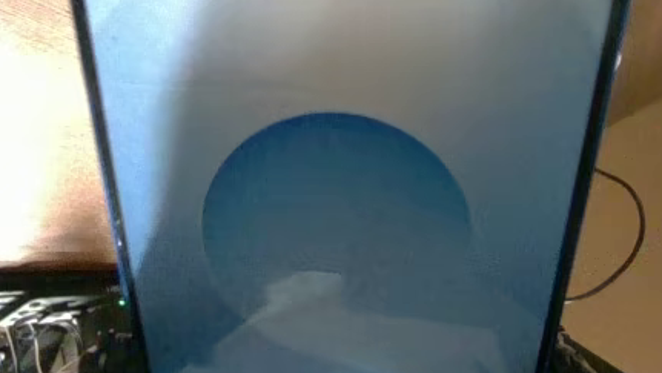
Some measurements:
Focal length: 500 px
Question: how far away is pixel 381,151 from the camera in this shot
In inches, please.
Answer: 2.9 in

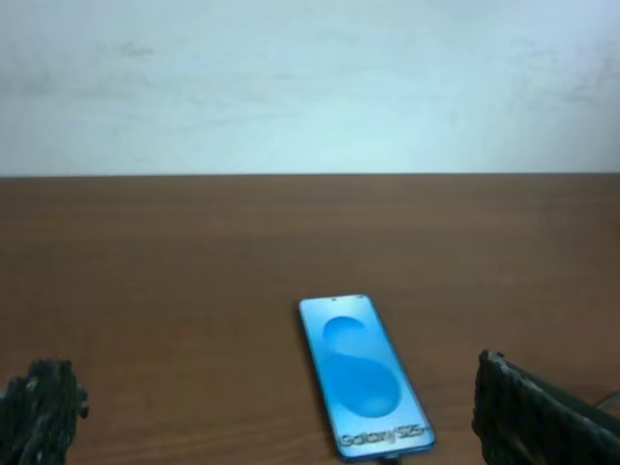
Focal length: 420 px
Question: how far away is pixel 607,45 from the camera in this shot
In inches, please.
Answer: 25.1 in

